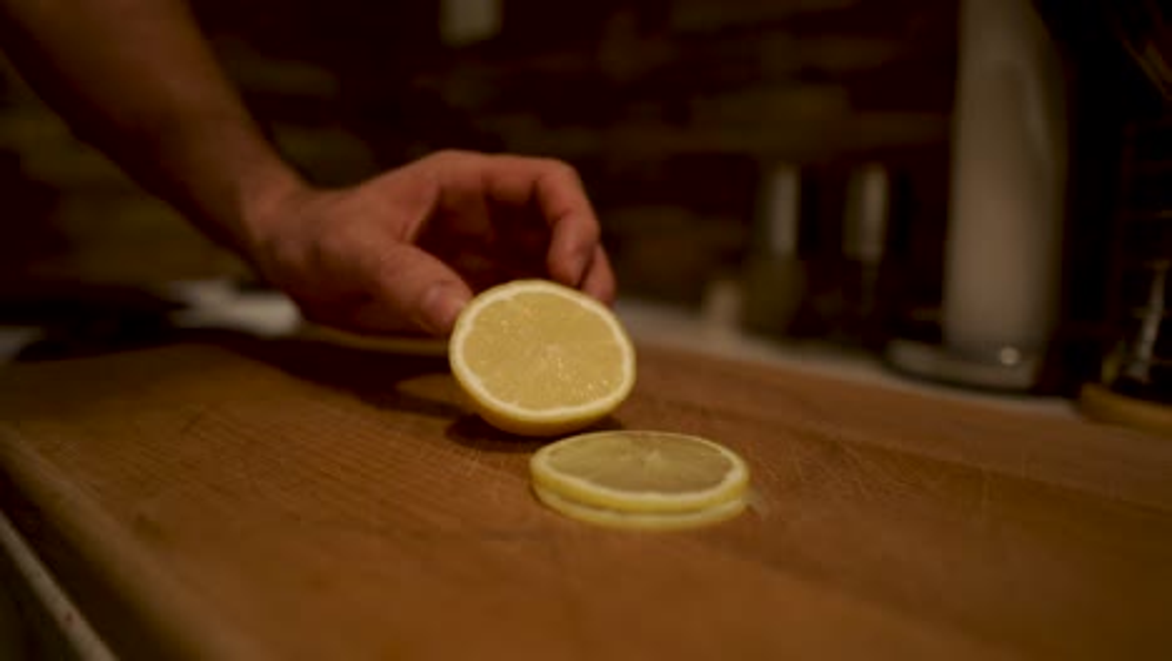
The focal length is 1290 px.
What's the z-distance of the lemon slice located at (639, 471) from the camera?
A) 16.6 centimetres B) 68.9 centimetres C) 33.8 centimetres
C
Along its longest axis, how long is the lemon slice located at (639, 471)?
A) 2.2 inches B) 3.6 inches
A
